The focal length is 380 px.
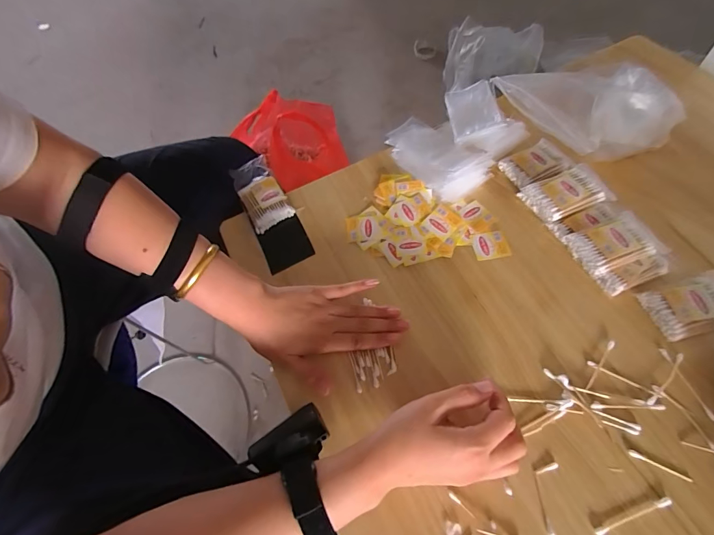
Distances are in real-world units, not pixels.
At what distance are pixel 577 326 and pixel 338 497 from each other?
1.020ft

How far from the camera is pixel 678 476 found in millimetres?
341

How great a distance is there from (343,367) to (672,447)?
322 mm

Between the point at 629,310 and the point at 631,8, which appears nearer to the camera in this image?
the point at 629,310

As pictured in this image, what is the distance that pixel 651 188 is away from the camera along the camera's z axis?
506 mm

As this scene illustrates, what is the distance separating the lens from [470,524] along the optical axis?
1.114ft

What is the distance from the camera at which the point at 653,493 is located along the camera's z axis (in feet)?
1.107

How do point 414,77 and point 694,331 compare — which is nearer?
point 694,331

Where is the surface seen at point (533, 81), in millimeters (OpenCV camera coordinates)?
(231, -244, 495)

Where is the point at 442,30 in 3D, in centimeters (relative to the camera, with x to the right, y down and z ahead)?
(40.1, -110.6, 176.7)

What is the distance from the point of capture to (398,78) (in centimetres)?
147.4

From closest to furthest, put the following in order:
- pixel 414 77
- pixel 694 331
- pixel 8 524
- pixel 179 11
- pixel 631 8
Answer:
pixel 8 524
pixel 694 331
pixel 414 77
pixel 631 8
pixel 179 11

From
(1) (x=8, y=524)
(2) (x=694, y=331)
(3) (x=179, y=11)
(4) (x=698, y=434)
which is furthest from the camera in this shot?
(3) (x=179, y=11)

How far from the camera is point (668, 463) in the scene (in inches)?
13.66

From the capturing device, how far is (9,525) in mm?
313

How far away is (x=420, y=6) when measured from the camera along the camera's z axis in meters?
1.741

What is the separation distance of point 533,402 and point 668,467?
0.121 m

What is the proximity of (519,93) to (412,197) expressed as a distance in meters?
0.188

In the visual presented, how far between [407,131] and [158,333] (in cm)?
61.2

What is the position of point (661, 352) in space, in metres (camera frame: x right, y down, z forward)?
(0.319, 0.089, 0.395)

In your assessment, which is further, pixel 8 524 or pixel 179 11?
pixel 179 11

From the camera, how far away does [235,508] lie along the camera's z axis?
0.289 meters

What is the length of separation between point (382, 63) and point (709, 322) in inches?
57.84
